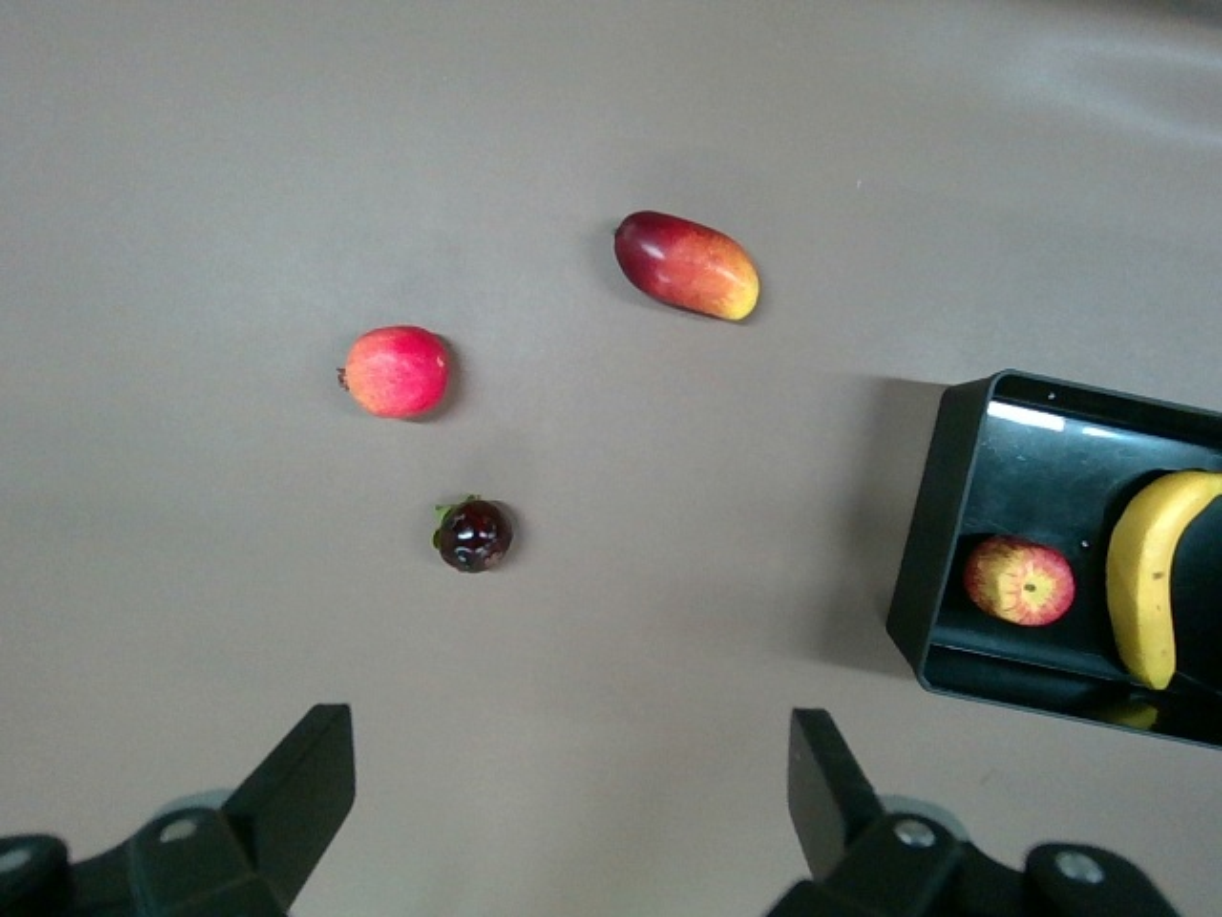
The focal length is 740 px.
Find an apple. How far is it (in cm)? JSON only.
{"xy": [1016, 583], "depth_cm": 57.3}
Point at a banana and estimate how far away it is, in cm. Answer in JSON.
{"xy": [1146, 575], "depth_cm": 59.5}
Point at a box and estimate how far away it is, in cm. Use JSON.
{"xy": [936, 518], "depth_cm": 58.3}
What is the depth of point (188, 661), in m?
0.663
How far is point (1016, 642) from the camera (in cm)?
64.5
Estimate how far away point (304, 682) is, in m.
0.663
